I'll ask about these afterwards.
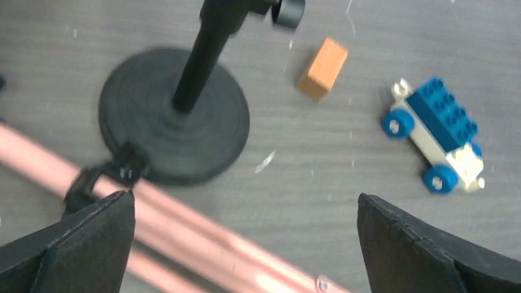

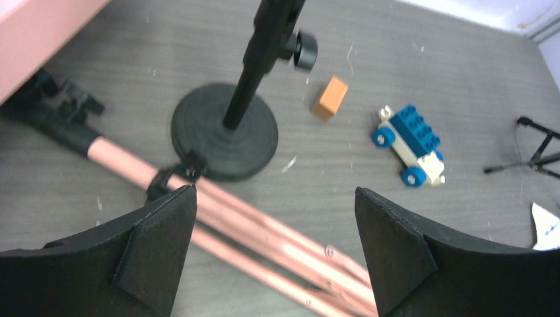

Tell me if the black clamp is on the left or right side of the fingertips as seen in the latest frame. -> Left
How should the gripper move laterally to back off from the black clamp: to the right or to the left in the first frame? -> Right
